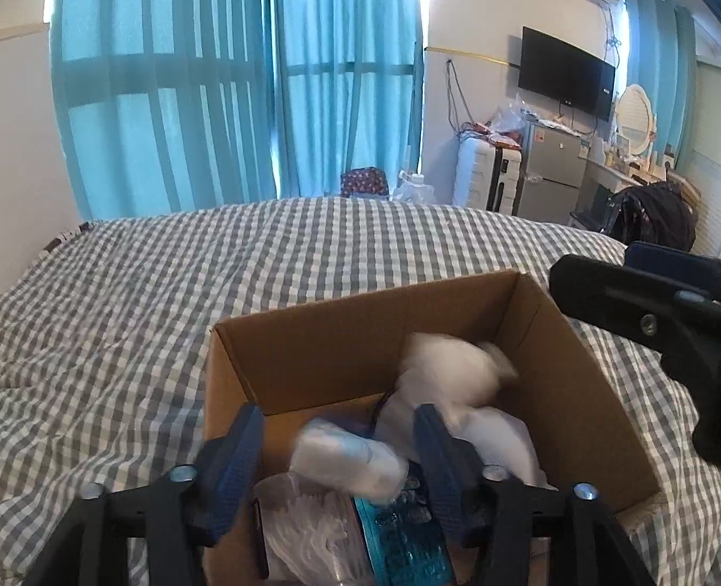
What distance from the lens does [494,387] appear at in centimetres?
20.8

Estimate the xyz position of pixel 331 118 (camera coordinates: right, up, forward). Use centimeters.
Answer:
(-16.2, 112.4, 188.9)

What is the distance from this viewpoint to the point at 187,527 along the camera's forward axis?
0.05 metres

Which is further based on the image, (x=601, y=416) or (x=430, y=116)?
(x=430, y=116)

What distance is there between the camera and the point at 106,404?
0.22 m

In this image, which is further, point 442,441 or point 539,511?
point 442,441

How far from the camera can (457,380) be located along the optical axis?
200 mm

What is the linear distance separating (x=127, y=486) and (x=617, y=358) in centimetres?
47.5

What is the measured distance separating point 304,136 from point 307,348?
6.716ft

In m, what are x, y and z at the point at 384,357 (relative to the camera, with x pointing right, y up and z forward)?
(0.017, -0.045, 0.230)

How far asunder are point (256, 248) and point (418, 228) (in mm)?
213

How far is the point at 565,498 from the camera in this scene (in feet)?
0.20

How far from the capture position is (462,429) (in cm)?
17.7

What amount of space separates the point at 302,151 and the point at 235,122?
73.8cm

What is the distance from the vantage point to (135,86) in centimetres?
62.7

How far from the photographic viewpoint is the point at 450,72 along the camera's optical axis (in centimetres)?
160.2

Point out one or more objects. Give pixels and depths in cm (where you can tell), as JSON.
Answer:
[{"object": "clear plastic bag", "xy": [307, 543]}, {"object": "blue tissue pack", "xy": [350, 460]}, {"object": "open cardboard box", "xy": [350, 330], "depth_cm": 20.8}, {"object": "teal blister pack", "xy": [402, 548], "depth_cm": 14.7}, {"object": "white plush toy", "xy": [448, 370], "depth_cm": 20.3}]

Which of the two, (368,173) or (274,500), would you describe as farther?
(368,173)
